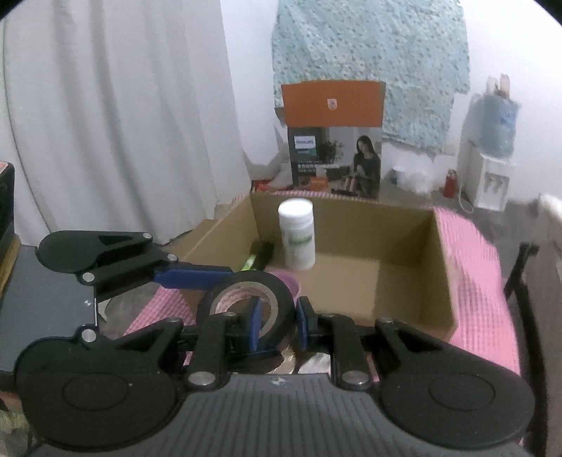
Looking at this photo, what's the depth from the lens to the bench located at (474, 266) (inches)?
~13.8 inches.

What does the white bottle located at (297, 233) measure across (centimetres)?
~5.0 centimetres.

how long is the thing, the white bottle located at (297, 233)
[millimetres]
~115 millimetres.

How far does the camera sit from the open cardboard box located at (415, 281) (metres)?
~0.360 metres.

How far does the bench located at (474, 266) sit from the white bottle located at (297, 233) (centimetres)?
~30.9 centimetres.

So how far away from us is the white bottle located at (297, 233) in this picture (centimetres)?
~37.6 centimetres.

